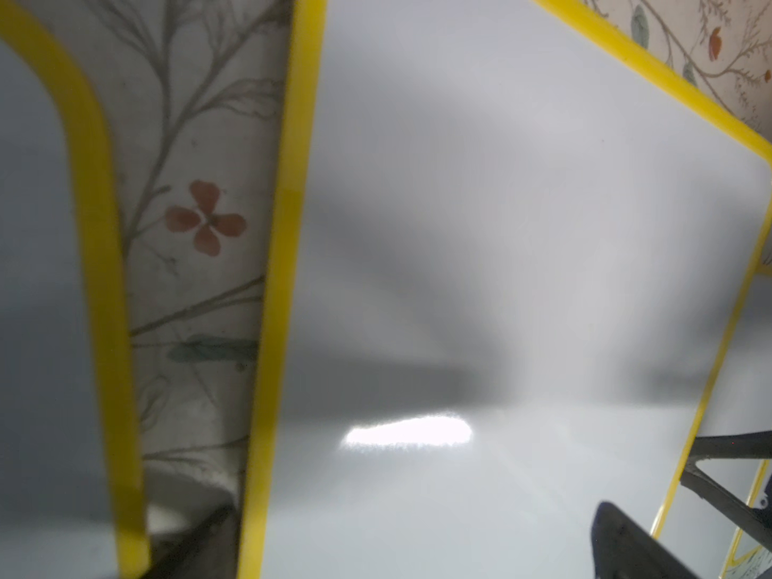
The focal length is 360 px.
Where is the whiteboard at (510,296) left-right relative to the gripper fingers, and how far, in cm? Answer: 3.2 centimetres right
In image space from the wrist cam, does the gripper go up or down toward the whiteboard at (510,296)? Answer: Up
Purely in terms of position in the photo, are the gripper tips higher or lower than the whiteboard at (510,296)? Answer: Lower
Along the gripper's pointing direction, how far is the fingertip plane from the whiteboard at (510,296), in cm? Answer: Approximately 4.4 centimetres
